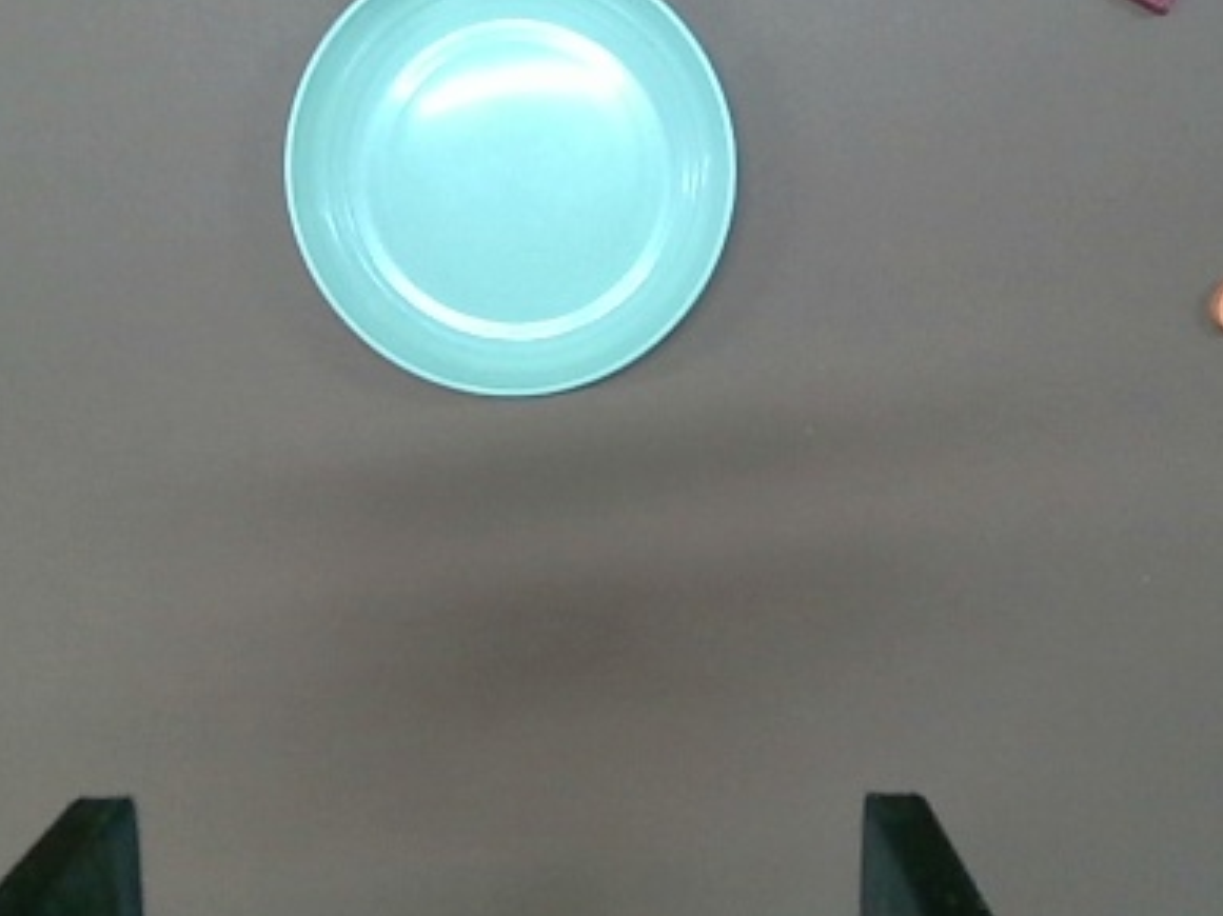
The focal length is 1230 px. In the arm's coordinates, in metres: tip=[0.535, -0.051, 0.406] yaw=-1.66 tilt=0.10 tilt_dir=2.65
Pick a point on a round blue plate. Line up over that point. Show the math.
Round blue plate: pixel (513, 131)
Where the gripper would land: (594, 335)
Offset right in the picture ≈ -0.035 m
Offset up in the picture ≈ 0.092 m
Picture right, in the arm's axes = (cos(yaw), sin(yaw)) = (cos(-1.66), sin(-1.66)) = (-0.089, -0.996)
Picture up, in the arm's axes = (-sin(yaw), cos(yaw)) = (0.996, -0.089)
Move = offset right × picture right + offset up × picture up = -0.035 × (-0.089, -0.996) + 0.092 × (0.996, -0.089) = (0.095, 0.027) m
Target = tip + move = (0.535, -0.051) + (0.095, 0.027) = (0.630, -0.024) m
Length of the move = √(0.095² + 0.027²) = 0.099 m
Lined up before the move (within 0.02 m)? 0.099 ≥ 0.02, so no
